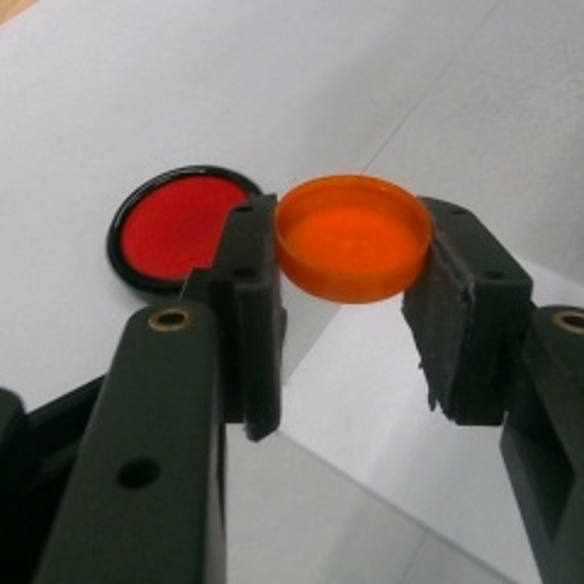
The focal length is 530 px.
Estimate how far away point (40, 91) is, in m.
0.310
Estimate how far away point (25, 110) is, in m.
0.300
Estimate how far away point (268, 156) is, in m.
0.254
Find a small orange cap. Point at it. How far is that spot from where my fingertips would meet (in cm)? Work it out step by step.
Where the fingertips would meet: pixel (332, 269), depth ≈ 10.8 cm
Small orange cap: pixel (354, 237), depth ≈ 8.5 cm
Ahead = object depth − fingertip depth = 8.5 − 10.8 = -2.3 cm
Right of the fingertips ≈ 0.2 cm
Down from the fingertips ≈ -0.4 cm
Total distance = √(ahead² + right² + down²) = √((-2.3)² + 0.2² + (-0.4)²) = 2.3 cm
